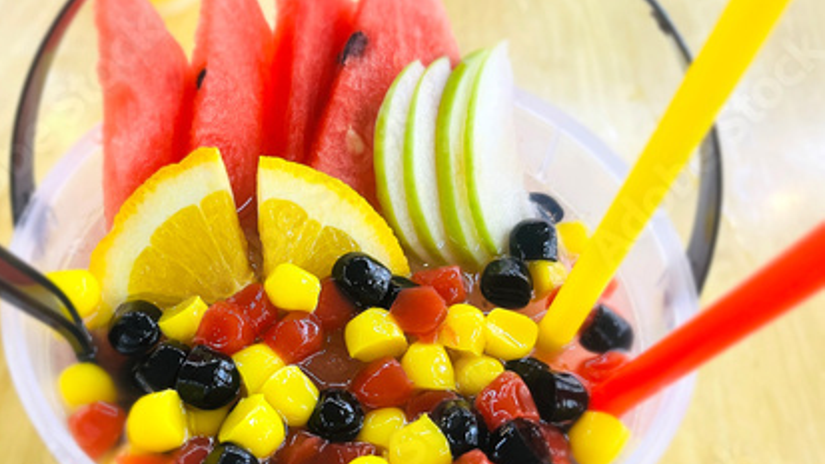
**how far away is the watermelon wedge at 380,53 from the camera in this shot
Give it in cm. Just the number.**
31.5

**the depth at the green apple slice at 454,165? Give it in cm. Just the number.**
29.4

**How far does the spot at 522,53 lie from the point of view of this shot? Give it in cm. Just the number.**
42.3

**Is the spot at 90,191 less than 43 centimeters out from the lens?**
Yes

**How far into the scene is the spot at 290,211, counting from the camera? Give it in cm. Just the number.**
28.1

